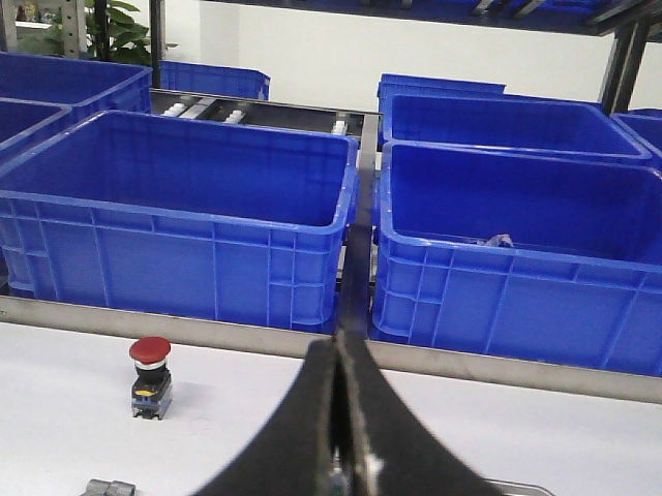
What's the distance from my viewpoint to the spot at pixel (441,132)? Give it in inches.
42.4 in
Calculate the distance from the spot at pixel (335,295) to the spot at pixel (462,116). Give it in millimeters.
573 mm
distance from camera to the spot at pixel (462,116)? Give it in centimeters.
106.6 cm
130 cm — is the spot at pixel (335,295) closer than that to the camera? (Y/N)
Y
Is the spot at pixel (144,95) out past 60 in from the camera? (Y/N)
N
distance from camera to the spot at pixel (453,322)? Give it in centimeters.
59.5 cm
